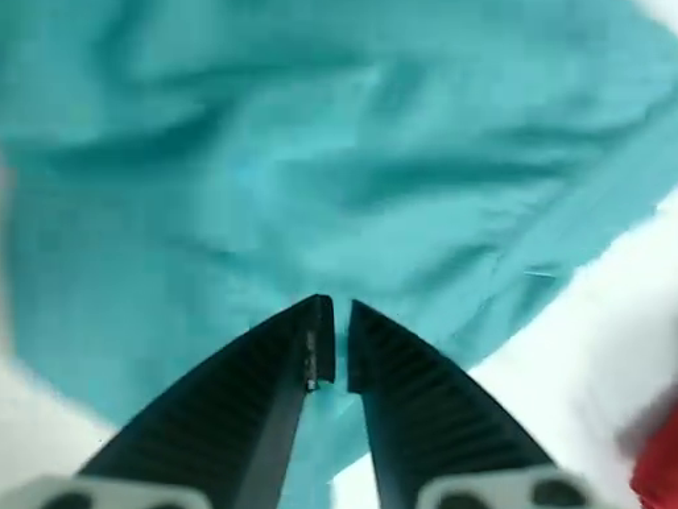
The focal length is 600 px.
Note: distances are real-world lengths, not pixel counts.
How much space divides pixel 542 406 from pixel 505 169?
8.5 centimetres

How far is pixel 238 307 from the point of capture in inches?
7.48

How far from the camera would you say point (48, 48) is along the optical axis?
0.165 m

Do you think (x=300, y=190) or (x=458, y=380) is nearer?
(x=458, y=380)

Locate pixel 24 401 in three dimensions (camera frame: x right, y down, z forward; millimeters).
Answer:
(-99, 46, 193)

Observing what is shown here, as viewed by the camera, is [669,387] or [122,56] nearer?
[122,56]

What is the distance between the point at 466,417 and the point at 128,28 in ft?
0.449

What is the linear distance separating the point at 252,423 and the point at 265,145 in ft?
0.330

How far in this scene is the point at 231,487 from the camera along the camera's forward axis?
0.266 feet

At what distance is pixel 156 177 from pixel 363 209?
0.062m

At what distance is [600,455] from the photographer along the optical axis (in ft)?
0.712

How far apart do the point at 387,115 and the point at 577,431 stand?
0.427 ft

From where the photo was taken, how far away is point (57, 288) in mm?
183

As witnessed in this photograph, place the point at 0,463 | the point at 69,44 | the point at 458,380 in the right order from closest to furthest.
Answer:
1. the point at 458,380
2. the point at 69,44
3. the point at 0,463

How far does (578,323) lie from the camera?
0.201 metres

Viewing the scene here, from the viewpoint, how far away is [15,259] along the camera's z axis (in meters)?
0.179

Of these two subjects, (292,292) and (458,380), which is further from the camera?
(292,292)

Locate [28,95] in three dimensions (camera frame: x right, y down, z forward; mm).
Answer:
(-87, -44, 167)

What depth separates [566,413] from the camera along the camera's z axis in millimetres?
211

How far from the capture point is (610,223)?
191mm

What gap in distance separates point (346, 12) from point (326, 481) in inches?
6.04

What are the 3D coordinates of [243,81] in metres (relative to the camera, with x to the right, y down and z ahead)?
(-0.027, -0.050, 0.170)

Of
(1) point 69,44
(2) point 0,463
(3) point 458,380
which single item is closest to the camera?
(3) point 458,380
